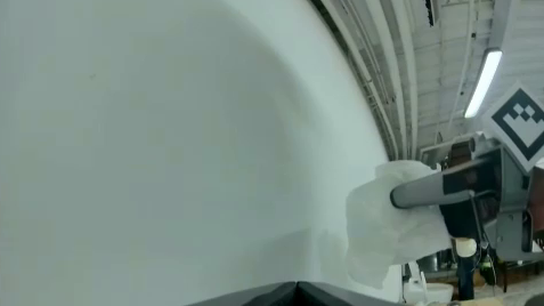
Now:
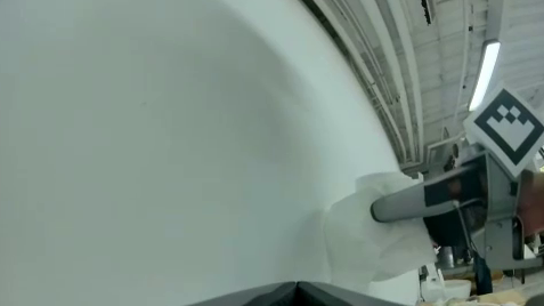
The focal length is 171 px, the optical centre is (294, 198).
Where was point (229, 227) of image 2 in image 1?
[157, 183]
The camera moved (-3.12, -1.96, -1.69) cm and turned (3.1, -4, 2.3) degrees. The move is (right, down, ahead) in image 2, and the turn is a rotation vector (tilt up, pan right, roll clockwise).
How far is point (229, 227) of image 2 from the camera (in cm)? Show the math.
Match in image 1: (157, 183)
Lens distortion: too large to triangulate
Depth ≈ 10.5 cm
